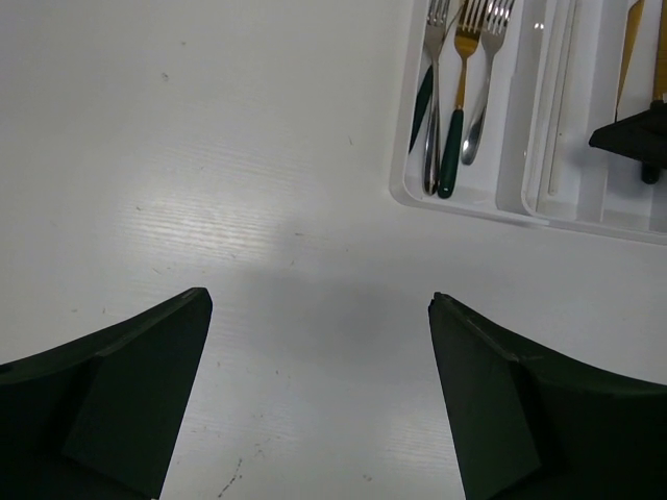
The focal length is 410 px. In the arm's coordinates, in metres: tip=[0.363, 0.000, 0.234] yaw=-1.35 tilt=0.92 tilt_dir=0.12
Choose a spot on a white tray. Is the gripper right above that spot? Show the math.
White tray: at (536, 174)
Spot straight below the gripper: (296, 279)
Error right in the image ≈ 0.223 m
Error up in the image ≈ 0.100 m
Image right, in the arm's axes = (cos(yaw), sin(yaw)) = (cos(-1.35), sin(-1.35)) = (0.219, -0.976)
Image up, in the arm's axes = (-sin(yaw), cos(yaw)) = (0.976, 0.219)
Move = error right * image right + error up * image up = 0.223 * (0.219, -0.976) + 0.100 * (0.976, 0.219) = (0.146, -0.196) m
New position = tip + move = (0.363, 0.000) + (0.146, -0.196) = (0.509, -0.196) m
Length of the move = sqrt(0.146^2 + (-0.196)^2) = 0.244 m
Lined up (within 0.02 m)? 0.244 >= 0.02, so no
